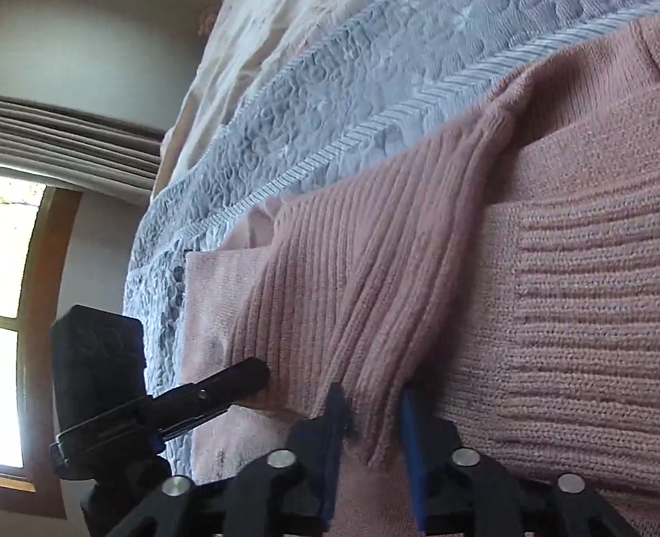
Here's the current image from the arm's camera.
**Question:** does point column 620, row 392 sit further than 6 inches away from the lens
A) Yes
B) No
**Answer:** B

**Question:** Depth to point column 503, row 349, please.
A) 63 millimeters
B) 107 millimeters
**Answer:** B

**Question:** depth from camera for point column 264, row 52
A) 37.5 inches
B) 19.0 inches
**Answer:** B

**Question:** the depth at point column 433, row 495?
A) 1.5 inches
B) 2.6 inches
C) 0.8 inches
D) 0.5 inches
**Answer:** B

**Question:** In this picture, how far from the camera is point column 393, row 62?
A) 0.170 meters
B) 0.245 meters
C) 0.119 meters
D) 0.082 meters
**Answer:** B

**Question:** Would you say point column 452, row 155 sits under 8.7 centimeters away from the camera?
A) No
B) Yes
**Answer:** A

